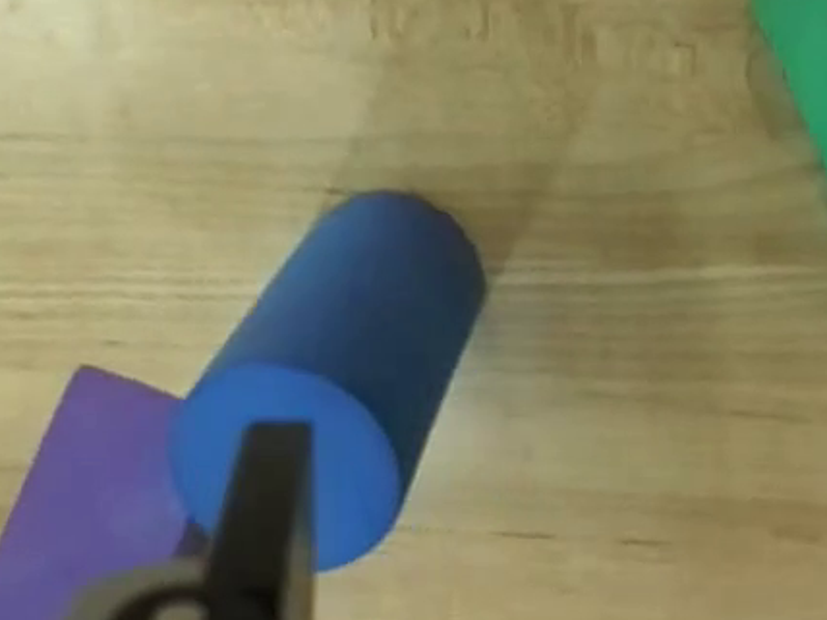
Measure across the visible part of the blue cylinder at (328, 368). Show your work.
Actual size ~ 3.4 cm
Edges: (237, 332), (436, 411)
Size in pixels = sqrt((436 - 237)**2 + (411 - 332)**2) = 214 px
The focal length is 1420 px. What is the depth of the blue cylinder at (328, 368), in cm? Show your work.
Depth = focal length * actual size / size in pixels = 1420 * 3.4 / 214 = 22.6 cm
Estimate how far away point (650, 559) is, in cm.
30.7
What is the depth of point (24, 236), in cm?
30.4
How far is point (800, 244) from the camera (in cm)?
26.8
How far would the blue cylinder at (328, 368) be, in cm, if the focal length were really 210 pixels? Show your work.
Depth = focal length * actual size / size in pixels = 210 * 3.4 / 214 = 3.3 cm
